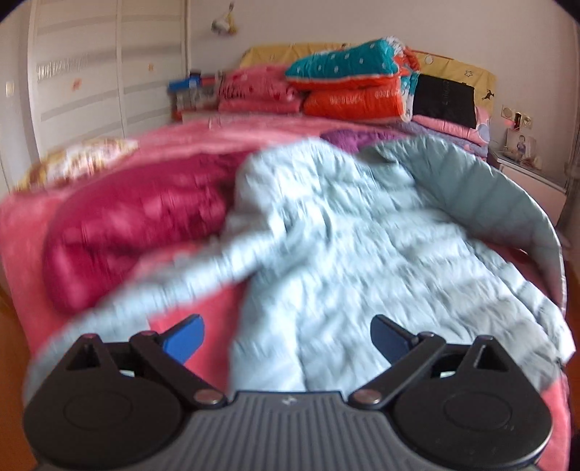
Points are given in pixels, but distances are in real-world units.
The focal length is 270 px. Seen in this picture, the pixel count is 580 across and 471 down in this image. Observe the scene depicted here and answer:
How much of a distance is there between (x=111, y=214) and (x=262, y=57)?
220.8cm

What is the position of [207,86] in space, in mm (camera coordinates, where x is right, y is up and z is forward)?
(-734, 1539, 2048)

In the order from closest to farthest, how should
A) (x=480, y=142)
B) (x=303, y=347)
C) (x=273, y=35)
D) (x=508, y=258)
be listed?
(x=303, y=347)
(x=508, y=258)
(x=480, y=142)
(x=273, y=35)

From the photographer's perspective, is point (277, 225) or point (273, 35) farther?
point (273, 35)

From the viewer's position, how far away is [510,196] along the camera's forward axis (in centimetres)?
31.3

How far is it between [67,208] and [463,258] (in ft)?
1.729

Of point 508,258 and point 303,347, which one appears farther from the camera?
point 508,258

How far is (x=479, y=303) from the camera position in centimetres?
26.8

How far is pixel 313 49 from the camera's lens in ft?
5.267

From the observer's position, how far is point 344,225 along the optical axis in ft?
1.127

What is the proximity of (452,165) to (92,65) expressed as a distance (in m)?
2.528

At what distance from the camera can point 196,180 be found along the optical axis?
1.265 ft

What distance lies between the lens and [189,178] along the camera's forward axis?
0.377 m

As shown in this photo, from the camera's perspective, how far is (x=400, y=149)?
15.77 inches

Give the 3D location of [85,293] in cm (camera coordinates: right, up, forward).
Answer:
(-21.9, -4.1, 23.0)

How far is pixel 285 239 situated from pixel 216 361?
5.83 inches

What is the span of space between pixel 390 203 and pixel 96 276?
1.387 feet

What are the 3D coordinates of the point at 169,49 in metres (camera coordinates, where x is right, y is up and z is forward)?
(-1.173, 2.026, 1.906)

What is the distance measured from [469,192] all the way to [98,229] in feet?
1.714

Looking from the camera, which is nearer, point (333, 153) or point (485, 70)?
point (333, 153)

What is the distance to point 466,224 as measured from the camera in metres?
0.399

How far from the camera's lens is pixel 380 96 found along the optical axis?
1.139 m

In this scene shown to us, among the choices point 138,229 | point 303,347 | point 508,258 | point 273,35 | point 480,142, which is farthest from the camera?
point 273,35
